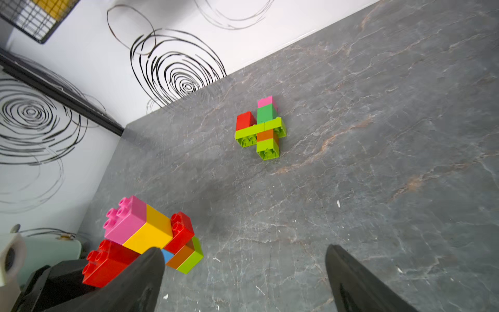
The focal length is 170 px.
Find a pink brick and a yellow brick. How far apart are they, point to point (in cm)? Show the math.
Pink brick: pixel (127, 219), depth ≈ 17.1 cm
Yellow brick: pixel (153, 235), depth ≈ 18.8 cm
Gap across the image ≈ 2.8 cm
Depth gap = 18.8 - 17.1 = 1.7 cm
Distance = sqrt(gap across the image^2 + depth gap^2) = sqrt(2.8^2 + 1.7^2) = 3.3 cm
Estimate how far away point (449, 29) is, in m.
0.266
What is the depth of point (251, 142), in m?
0.360
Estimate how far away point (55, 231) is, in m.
0.571
